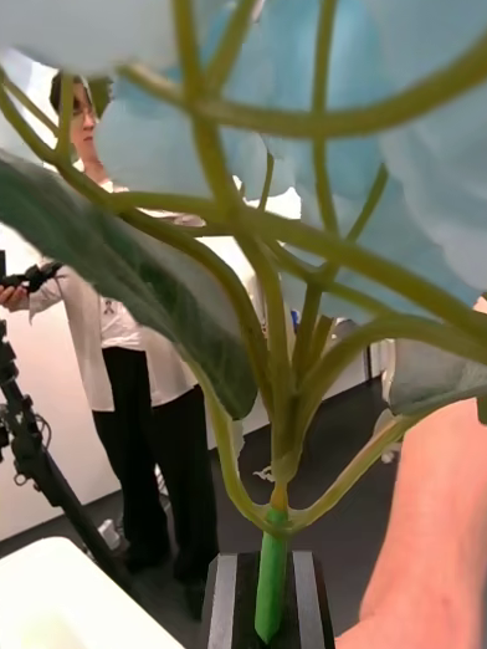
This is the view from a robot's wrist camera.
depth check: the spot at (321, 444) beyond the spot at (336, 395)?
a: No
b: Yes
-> a: No
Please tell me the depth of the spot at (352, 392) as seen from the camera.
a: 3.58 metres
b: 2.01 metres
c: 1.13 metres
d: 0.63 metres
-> a: 3.58 metres
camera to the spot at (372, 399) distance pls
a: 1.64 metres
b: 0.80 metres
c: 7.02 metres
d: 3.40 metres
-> d: 3.40 metres
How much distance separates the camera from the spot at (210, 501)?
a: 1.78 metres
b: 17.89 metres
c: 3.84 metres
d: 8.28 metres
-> a: 1.78 metres
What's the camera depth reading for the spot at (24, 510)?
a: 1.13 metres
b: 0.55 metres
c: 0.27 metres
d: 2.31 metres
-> d: 2.31 metres
